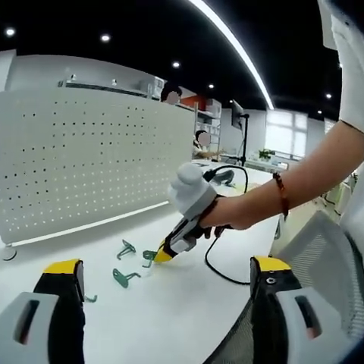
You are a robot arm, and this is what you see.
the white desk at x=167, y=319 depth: 0.177m
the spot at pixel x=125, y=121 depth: 0.402m
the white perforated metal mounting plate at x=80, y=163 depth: 0.333m
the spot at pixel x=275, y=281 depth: 0.066m
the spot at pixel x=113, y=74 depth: 2.379m
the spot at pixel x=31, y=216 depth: 0.246m
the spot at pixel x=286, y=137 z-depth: 4.591m
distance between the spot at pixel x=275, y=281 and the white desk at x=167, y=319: 0.200m
